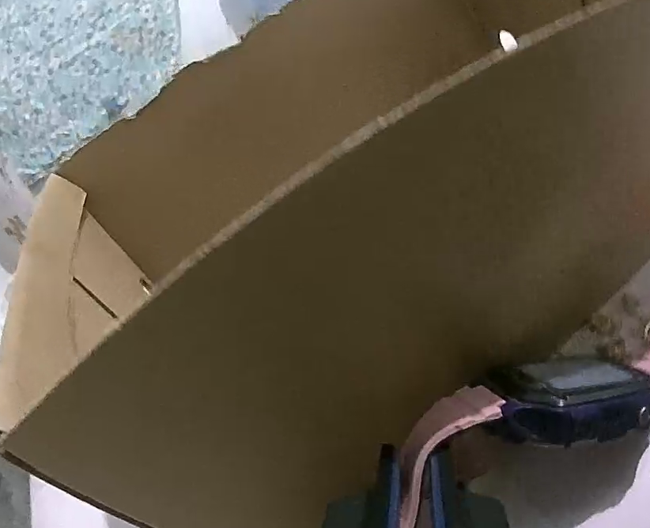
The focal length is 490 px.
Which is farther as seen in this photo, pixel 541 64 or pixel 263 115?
pixel 263 115

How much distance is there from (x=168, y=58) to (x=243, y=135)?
1.80 metres

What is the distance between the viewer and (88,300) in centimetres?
18.2

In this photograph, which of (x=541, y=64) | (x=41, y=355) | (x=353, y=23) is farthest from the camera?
(x=353, y=23)

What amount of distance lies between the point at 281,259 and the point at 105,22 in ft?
6.64

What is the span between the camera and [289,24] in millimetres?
274

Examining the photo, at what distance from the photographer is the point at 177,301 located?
0.271ft

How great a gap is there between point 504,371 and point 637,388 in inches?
1.55

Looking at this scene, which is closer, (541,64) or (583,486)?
(541,64)

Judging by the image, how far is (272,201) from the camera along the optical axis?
0.08 m

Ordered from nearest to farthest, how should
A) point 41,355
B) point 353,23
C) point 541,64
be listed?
1. point 541,64
2. point 41,355
3. point 353,23

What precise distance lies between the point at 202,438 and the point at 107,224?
22.0 cm

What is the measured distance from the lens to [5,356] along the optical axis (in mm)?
107

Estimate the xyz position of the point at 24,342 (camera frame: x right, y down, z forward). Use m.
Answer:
(-0.085, 0.018, 0.116)

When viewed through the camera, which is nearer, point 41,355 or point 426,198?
point 426,198

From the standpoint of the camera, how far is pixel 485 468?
0.458 feet

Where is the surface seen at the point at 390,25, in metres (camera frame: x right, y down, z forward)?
(0.036, -0.161, 0.296)

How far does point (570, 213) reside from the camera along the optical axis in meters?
0.12

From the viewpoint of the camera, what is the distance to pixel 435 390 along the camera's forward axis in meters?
0.13

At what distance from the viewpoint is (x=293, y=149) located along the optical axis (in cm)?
31.1

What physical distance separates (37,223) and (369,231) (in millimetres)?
166

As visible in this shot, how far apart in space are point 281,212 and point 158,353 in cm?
3.4

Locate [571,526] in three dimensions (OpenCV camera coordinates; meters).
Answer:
(0.070, 0.076, 0.113)
